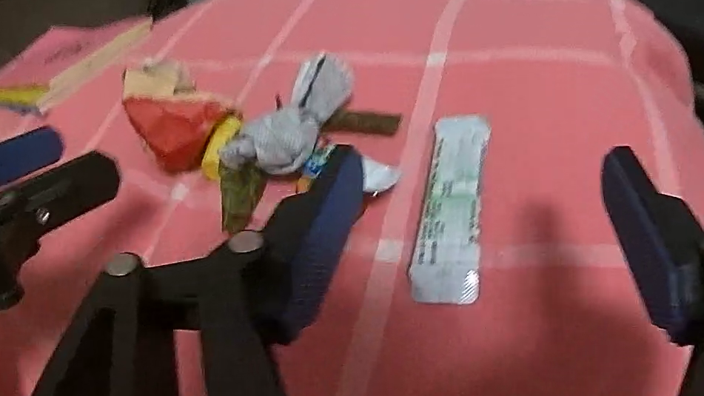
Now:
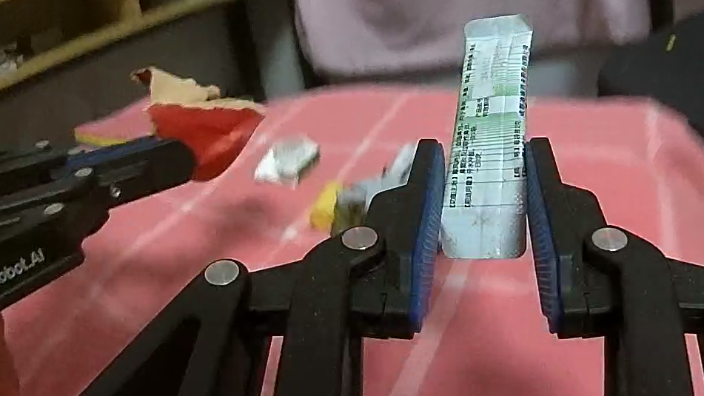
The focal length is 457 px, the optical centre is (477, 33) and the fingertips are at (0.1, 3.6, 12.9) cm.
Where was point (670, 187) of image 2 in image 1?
[653, 96]
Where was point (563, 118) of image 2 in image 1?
[515, 10]
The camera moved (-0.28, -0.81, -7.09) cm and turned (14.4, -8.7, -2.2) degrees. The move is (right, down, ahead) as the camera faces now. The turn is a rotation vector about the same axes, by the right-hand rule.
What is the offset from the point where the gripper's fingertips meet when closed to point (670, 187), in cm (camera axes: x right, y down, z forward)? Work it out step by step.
Same point in image 1: (653, 96)
Lens distortion: too large to triangulate
Depth ~ 24.7 cm
Right of the camera ~ 11.7 cm
Down from the camera ~ 9.3 cm
Offset = (right, down, depth) - fingertips = (11.7, 9.3, 24.7) - (0.1, 3.6, 12.9) = (11.6, 5.7, 11.8) cm
Between the fingers? no
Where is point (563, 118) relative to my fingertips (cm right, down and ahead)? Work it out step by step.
Same point in image 1: (515, 10)
Lens distortion: too large to triangulate
Depth ~ 33.8 cm
Right of the camera ~ 6.6 cm
Down from the camera ~ 6.5 cm
Offset = (right, down, depth) - fingertips = (6.6, 6.5, 33.8) - (0.1, 3.6, 12.9) = (6.5, 2.9, 20.9) cm
Between the fingers? no
